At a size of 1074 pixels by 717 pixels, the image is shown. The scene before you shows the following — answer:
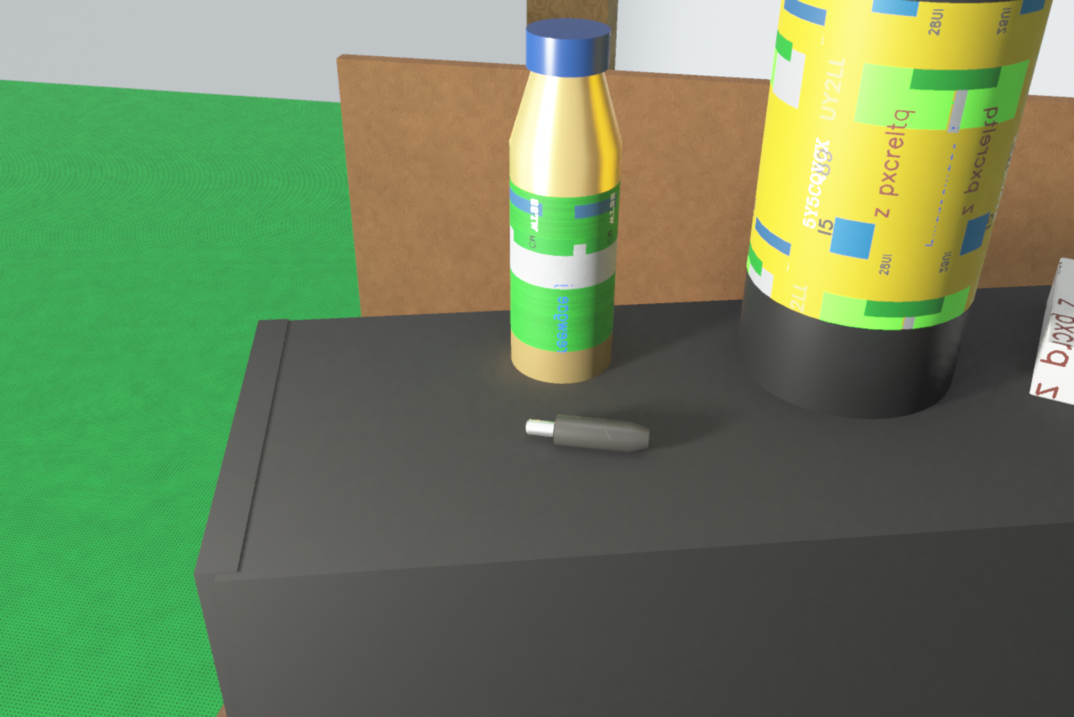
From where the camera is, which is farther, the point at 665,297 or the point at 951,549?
the point at 665,297

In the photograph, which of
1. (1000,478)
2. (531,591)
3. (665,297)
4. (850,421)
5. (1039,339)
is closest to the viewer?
(531,591)

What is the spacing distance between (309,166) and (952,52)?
4159mm

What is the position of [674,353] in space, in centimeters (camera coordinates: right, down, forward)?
(5.8, -0.2, 43.2)

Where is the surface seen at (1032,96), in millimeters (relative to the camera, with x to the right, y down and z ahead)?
(507, -267, 1037)

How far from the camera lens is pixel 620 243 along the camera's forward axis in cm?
119.4

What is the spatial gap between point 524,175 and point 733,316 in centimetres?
13.7

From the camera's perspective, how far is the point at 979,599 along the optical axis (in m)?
0.356

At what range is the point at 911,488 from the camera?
14.01 inches

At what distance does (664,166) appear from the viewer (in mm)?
1135

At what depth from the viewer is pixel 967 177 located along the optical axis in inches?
13.46

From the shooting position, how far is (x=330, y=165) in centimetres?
427.7

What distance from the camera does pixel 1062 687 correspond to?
0.387 m

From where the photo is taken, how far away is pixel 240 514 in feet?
1.119

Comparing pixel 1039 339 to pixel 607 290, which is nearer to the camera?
pixel 607 290

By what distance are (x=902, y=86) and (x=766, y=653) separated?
19.8cm

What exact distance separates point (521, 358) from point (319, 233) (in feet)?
11.195
